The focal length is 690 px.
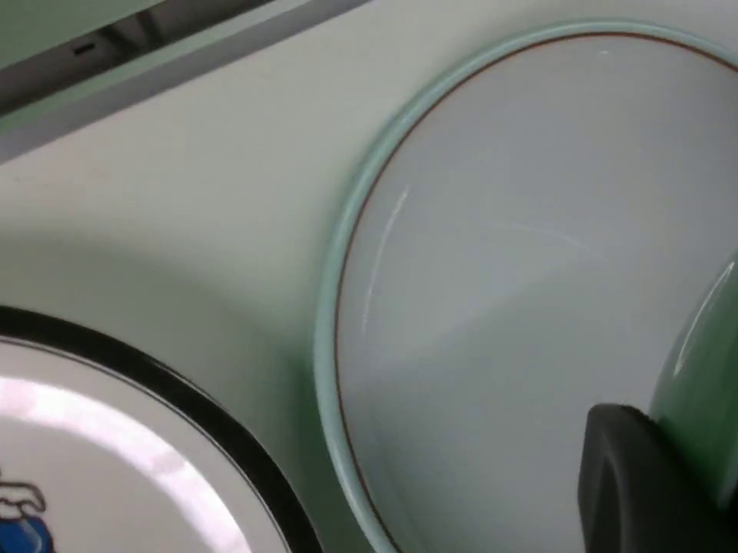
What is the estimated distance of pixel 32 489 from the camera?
0.565ft

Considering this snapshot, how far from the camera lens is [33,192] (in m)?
0.18

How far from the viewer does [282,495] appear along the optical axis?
0.17m

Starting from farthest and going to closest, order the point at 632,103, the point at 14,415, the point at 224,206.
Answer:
the point at 632,103 > the point at 224,206 > the point at 14,415

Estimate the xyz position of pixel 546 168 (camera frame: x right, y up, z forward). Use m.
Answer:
(0.054, 0.033, 0.211)

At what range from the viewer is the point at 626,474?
3.72 inches

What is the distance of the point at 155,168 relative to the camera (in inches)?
7.59

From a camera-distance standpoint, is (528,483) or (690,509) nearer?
(690,509)

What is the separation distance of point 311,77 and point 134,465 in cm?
11.7

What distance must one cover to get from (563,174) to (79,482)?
0.524 ft

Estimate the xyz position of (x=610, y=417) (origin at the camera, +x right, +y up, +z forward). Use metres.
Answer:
(0.038, -0.022, 0.109)

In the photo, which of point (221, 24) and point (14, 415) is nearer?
point (14, 415)

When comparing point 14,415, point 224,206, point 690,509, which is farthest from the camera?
point 224,206

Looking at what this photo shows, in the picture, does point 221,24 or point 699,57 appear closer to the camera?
point 221,24

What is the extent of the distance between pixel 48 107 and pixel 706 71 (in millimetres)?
199

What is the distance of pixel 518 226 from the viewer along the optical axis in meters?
0.21

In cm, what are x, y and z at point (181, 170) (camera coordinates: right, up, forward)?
(-5.2, 2.9, 19.4)

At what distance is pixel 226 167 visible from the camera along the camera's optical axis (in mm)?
197

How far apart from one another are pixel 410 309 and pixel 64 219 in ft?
0.32

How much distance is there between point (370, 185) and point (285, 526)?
94 mm

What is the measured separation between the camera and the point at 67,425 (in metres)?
0.17

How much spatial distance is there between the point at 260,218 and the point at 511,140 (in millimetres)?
78

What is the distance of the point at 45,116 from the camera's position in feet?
0.61
